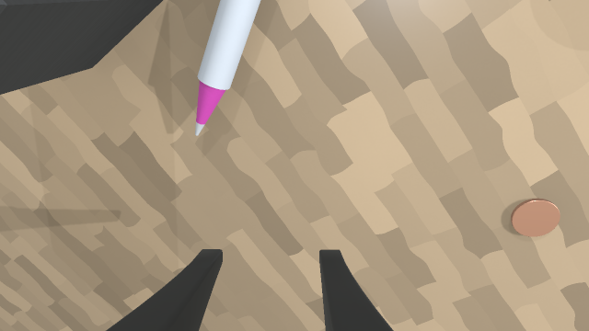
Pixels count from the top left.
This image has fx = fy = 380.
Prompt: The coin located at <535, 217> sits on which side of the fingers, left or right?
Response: right

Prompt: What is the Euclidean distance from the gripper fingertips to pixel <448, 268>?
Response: 9.6 centimetres

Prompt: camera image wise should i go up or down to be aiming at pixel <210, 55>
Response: up

